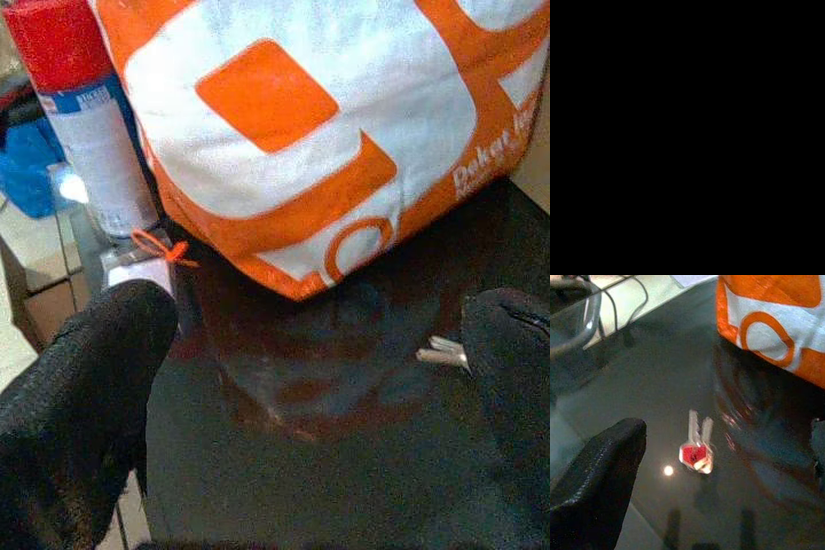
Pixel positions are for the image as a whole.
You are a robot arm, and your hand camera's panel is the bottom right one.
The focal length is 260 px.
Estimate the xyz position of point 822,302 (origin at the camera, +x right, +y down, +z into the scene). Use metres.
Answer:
(0.089, -0.073, 0.160)

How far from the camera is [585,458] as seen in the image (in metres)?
0.071

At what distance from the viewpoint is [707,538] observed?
18.5 centimetres

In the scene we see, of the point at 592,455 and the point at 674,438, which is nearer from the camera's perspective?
the point at 592,455

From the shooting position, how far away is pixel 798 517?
0.183 meters

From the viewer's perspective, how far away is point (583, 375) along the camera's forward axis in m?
0.275

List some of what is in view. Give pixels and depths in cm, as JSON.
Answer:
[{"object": "red tag", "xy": [696, 447], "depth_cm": 20.8}]

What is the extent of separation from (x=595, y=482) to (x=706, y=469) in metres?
0.148

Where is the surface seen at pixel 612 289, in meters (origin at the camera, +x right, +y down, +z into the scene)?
(-0.099, -0.163, 0.344)

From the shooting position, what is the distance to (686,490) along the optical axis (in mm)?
204

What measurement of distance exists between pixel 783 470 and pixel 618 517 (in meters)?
0.159

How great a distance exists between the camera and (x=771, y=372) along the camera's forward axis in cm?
25.0

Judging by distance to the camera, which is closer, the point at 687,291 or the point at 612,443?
the point at 612,443

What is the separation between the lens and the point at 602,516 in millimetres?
68

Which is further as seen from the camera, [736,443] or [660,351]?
[660,351]

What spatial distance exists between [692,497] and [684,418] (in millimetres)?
69

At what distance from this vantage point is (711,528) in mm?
188

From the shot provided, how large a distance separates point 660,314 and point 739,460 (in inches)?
7.90
